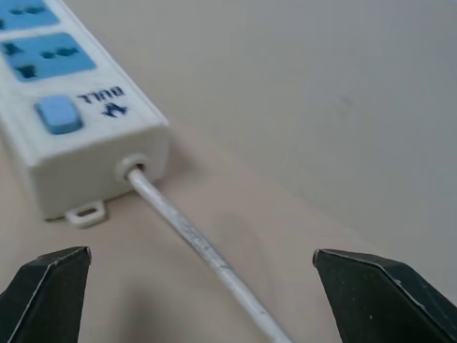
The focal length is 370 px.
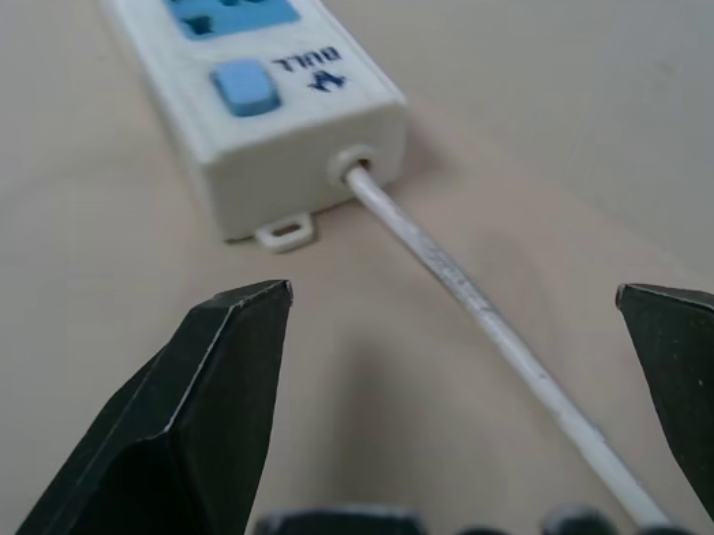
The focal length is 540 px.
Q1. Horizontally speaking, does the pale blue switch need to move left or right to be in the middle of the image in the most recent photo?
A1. Right.

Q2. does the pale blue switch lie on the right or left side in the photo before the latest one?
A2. Left.

